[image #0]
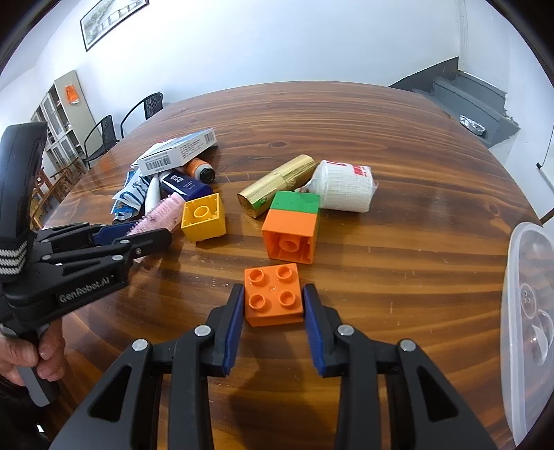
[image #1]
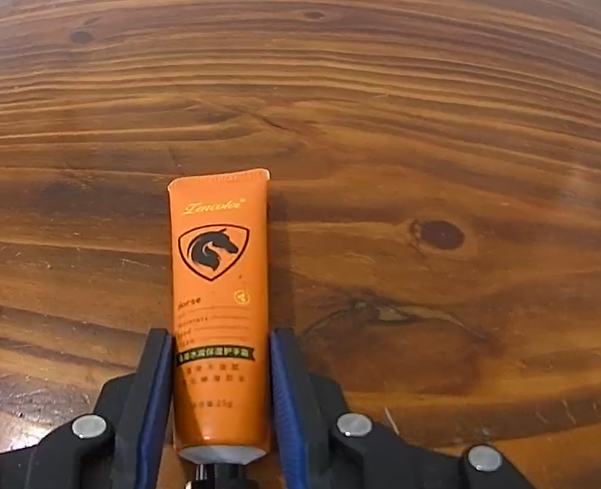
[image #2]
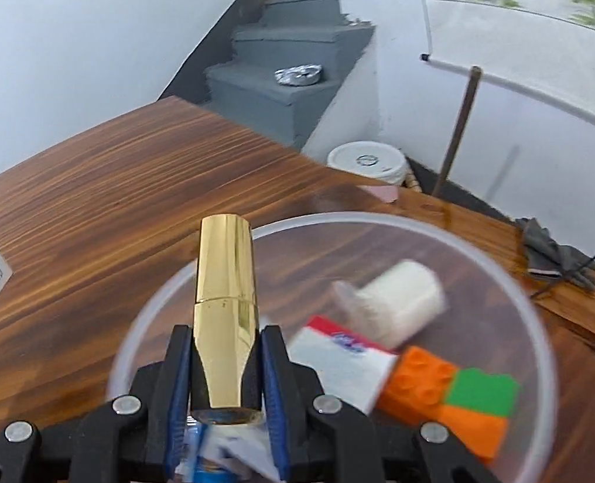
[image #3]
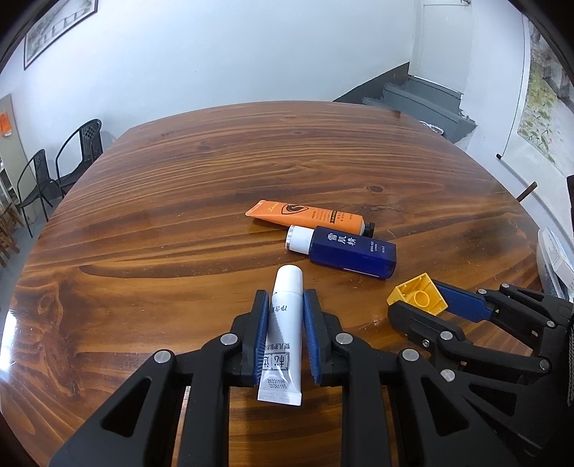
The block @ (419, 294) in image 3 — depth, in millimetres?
That's 128mm.
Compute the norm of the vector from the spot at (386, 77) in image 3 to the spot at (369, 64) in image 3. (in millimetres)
I'd say 215mm.
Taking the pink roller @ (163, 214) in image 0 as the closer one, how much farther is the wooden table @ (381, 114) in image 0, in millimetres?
My estimate is 152mm.
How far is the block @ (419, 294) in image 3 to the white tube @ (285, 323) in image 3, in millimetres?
~96mm
